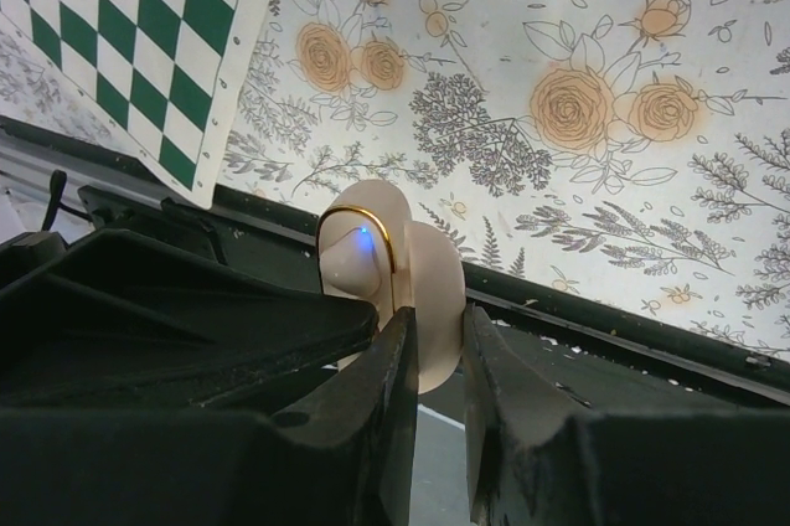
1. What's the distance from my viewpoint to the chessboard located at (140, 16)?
about 365 mm
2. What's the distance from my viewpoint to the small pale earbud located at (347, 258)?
about 143 mm
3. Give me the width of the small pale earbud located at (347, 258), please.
about 15 mm
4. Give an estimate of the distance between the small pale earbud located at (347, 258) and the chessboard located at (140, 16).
about 330 mm
